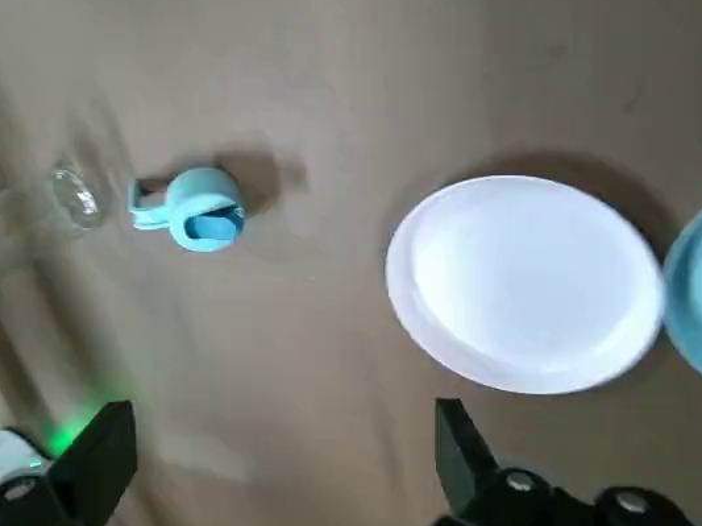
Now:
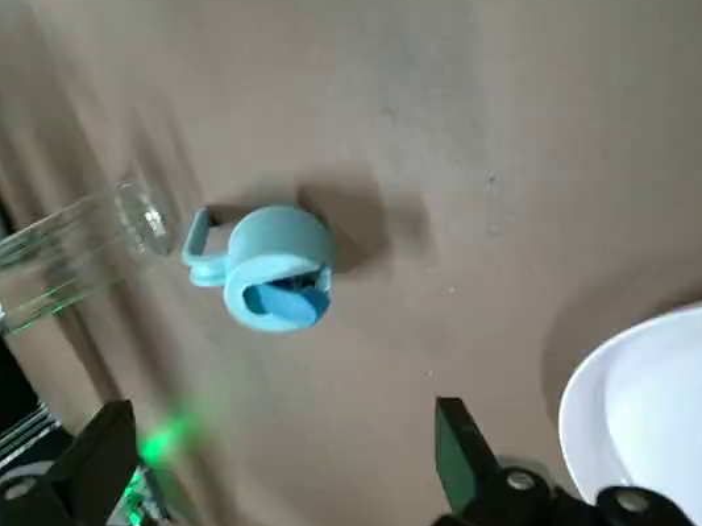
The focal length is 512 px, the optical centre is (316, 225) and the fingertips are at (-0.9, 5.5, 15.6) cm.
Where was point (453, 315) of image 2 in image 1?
[324, 230]
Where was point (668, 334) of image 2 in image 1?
[452, 201]
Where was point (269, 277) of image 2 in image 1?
[203, 210]
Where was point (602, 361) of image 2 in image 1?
[411, 224]
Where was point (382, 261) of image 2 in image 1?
[276, 203]
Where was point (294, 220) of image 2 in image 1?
[215, 174]
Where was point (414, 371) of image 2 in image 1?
[301, 276]
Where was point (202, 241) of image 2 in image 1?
[138, 203]
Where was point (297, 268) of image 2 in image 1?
[221, 202]
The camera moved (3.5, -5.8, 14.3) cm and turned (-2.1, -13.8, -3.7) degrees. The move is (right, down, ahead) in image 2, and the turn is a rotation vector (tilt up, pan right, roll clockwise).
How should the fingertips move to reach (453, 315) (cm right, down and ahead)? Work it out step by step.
Match in image 1: (324, 230)
Lens distortion: small
With the camera's turn undone = (324, 230) rotated by (2.1, 13.8, 3.7) degrees = (450, 216)
Shift in y = 216 - 315 = -99 px
Pixels from centre = 216 - 225 = -9 px
Depth = (focal length * move down - pixels from centre * move ahead) / shift = (512 * (-5.8) - (-9) * 14.3) / (-99) = (-2969.6 - (-128.7)) / (-99) = -2840.9 / (-99) = 28.7 cm
Right of the camera = (x - centre x) * depth / focal length = (453 - 316) * 28.7 / 512 = 7.7 cm
Down from the camera = (y - centre y) * depth / focal length = (315 - 225) * 28.7 / 512 = 5.0 cm
Offset = (right, down, depth) - fingertips = (7.7, 5.0, 28.7) - (-0.9, 5.5, 15.6) = (8.6, -0.5, 13.1) cm
Between the fingers? no
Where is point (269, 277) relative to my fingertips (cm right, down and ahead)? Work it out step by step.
Match in image 1: (203, 210)
Lens distortion: small
With the camera's turn undone = (203, 210) rotated by (2.1, 13.8, 3.7) degrees = (330, 189)
Shift in y = 189 - 277 = -88 px
Pixels from centre = 189 - 225 = -36 px
Depth = (focal length * move down - pixels from centre * move ahead) / shift = (512 * (-5.8) - (-36) * 14.3) / (-88) = (-2969.6 - (-514.8)) / (-88) = -2454.8 / (-88) = 27.9 cm
Right of the camera = (x - centre x) * depth / focal length = (269 - 316) * 27.9 / 512 = -2.6 cm
Down from the camera = (y - centre y) * depth / focal length = (277 - 225) * 27.9 / 512 = 2.8 cm
Offset = (right, down, depth) - fingertips = (-2.6, 2.8, 27.9) - (-0.9, 5.5, 15.6) = (-1.7, -2.7, 12.3) cm
Between the fingers? no
